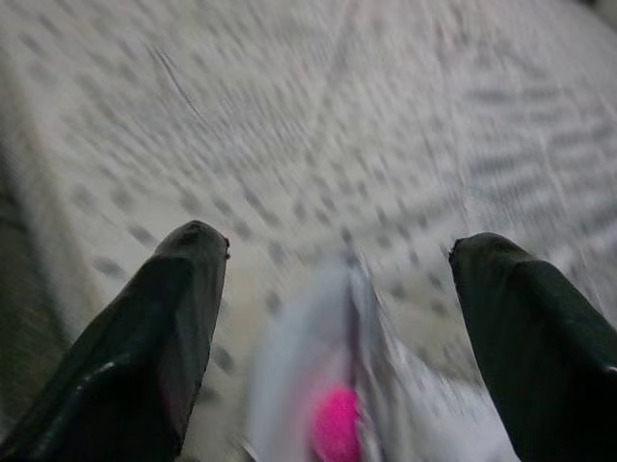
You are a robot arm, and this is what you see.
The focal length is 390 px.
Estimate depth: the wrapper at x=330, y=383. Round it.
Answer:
Roughly 5 inches.
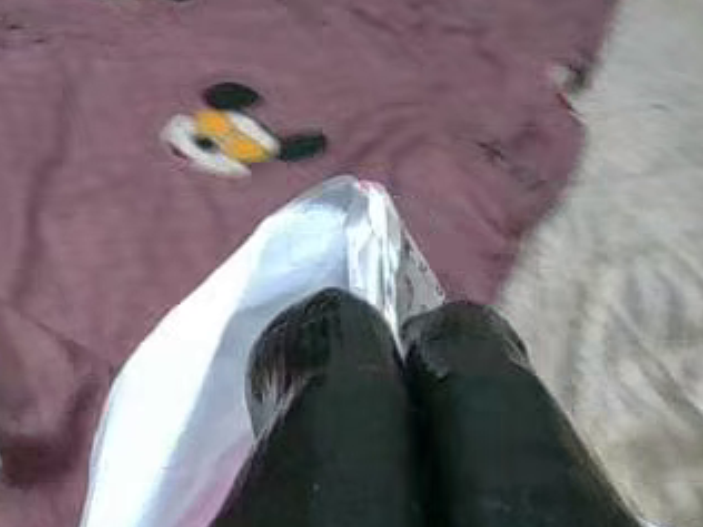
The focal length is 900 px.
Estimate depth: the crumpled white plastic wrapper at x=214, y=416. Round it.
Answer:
Roughly 4 inches.
